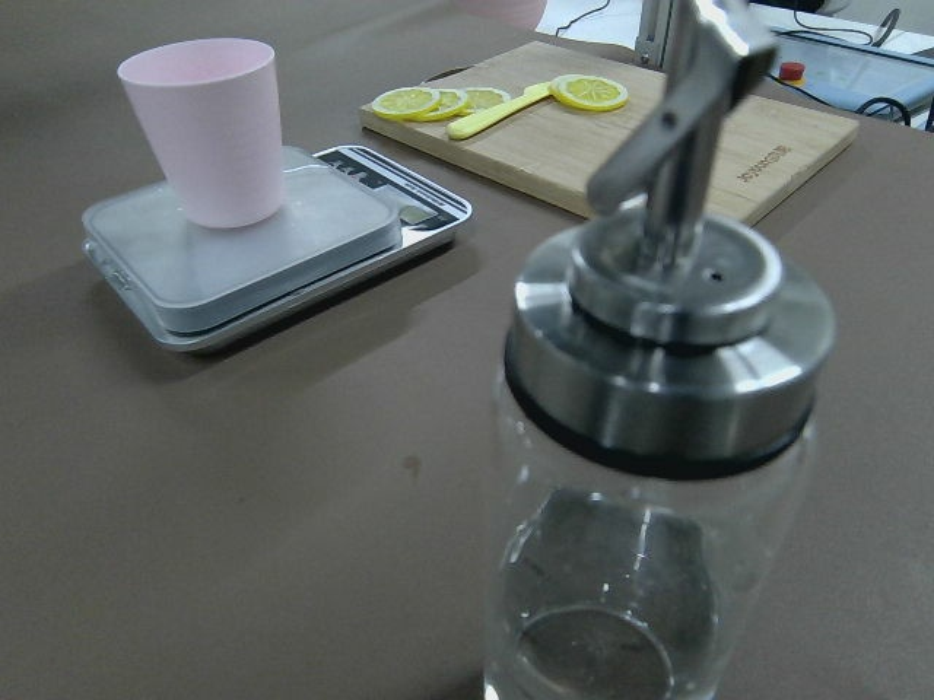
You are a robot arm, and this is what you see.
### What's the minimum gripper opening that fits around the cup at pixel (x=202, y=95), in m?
The width across the cup at pixel (x=202, y=95) works out to 0.066 m.

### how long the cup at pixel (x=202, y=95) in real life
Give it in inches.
The true length of the cup at pixel (x=202, y=95), not its pixel size, is 4.0 in.

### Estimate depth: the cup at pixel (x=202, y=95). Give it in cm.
The cup at pixel (x=202, y=95) appears at a camera distance of 31.8 cm.

